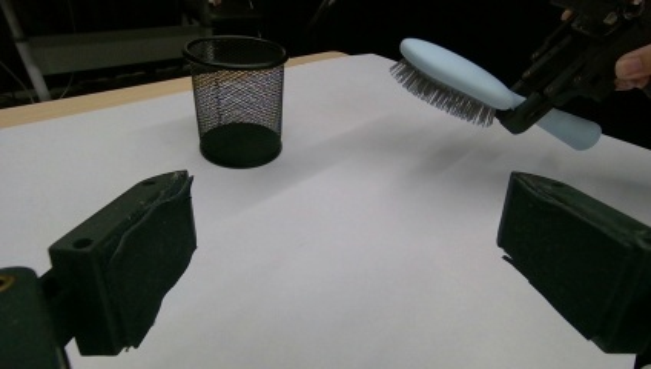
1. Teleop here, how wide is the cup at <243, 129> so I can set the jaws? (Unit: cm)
Around 7.4 centimetres across.
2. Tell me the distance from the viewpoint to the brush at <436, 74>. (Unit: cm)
About 28.6 centimetres.
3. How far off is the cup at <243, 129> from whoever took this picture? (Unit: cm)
Depth: 29.6 centimetres.
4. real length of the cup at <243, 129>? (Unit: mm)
close to 126 millimetres
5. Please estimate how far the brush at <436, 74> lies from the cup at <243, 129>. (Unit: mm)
Approximately 175 millimetres.
